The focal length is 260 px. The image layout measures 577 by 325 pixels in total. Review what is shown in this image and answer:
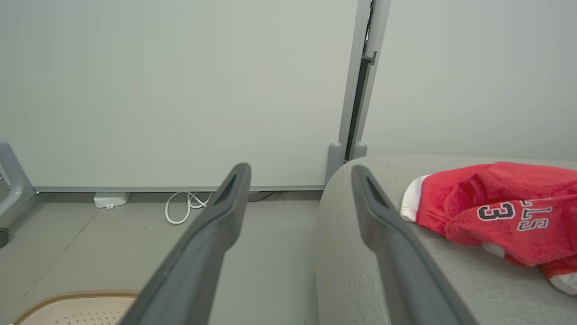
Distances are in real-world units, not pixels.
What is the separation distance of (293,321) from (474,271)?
1.410 feet

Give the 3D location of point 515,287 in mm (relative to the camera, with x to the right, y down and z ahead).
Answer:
(225, 124, 233)

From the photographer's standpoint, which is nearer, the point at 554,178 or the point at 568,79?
the point at 554,178

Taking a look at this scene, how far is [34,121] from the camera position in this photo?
0.69 meters

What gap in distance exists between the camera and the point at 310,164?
80.0cm

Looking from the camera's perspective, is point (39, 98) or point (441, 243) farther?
point (39, 98)

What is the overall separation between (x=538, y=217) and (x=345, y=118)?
54.1cm

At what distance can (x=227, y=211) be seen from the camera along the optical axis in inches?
3.20

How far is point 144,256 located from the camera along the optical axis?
69.3cm

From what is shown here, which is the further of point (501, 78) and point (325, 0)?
point (501, 78)

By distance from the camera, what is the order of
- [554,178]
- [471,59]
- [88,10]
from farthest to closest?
[471,59] → [88,10] → [554,178]

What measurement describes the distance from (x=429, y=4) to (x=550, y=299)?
2.019 feet

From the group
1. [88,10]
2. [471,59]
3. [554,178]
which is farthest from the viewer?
[471,59]

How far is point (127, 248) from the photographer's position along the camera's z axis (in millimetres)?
712

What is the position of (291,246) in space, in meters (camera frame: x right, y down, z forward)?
(0.010, 0.239, 0.734)

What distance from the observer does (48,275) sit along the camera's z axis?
0.64 m

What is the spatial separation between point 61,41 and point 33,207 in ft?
1.87

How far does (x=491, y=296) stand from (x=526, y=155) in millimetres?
835

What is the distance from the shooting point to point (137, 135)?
723 millimetres

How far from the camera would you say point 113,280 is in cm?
63.1

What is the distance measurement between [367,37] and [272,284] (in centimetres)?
65.5

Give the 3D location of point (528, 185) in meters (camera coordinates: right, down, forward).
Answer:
(0.240, 0.023, 0.235)

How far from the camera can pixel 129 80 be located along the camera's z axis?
0.64 m
